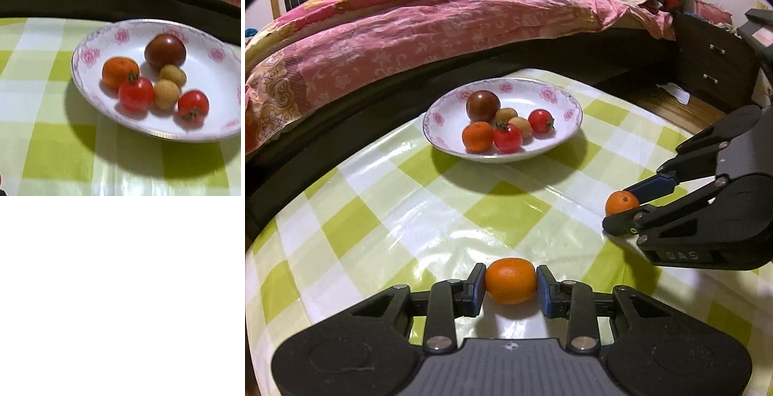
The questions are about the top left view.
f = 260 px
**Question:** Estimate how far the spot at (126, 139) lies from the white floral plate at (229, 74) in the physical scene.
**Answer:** 140 mm

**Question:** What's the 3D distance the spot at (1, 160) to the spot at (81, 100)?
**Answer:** 92 mm

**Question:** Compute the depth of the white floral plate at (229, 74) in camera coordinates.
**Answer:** 265 mm

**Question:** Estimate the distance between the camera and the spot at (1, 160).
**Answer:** 186 mm

